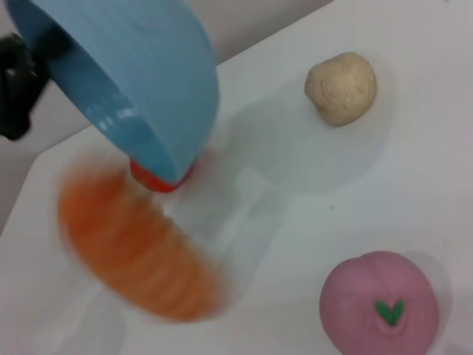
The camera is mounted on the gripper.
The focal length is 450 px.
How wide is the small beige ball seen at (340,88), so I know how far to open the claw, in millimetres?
54 millimetres.

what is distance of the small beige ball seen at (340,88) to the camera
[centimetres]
35 centimetres.

